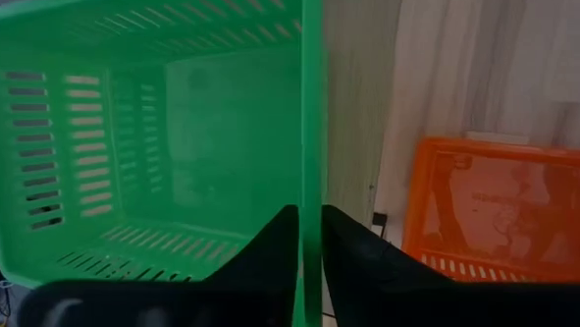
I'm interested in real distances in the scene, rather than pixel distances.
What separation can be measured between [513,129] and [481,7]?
88mm

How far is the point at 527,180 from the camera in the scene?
0.740 feet

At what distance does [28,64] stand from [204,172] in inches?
4.86

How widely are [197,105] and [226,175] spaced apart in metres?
0.052

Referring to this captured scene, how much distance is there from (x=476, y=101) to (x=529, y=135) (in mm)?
42

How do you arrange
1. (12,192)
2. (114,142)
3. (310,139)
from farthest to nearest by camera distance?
(114,142), (12,192), (310,139)

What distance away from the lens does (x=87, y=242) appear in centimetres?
22.5

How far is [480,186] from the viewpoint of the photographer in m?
0.236

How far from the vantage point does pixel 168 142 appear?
23.4 centimetres

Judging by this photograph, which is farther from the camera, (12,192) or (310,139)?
(12,192)

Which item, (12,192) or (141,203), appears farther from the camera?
(141,203)

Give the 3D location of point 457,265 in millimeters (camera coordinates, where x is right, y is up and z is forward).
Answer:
(129, -79, 244)

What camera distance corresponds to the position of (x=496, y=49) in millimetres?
221

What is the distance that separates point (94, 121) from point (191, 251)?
118 mm

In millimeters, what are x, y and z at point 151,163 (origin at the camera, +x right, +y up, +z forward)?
(-105, 0, 240)

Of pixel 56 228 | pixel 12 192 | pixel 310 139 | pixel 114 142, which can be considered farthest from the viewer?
pixel 114 142

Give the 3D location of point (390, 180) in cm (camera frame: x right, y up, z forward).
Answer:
(8.1, -1.4, 25.7)

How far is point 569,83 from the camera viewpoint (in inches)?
8.31

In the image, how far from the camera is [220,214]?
0.749 feet

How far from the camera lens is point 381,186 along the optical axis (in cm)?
26.0

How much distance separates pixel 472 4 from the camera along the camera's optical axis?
222 millimetres
